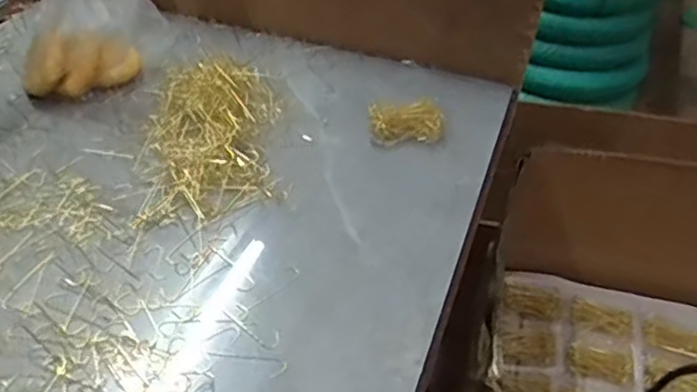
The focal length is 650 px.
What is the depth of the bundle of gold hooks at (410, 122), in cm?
62.3
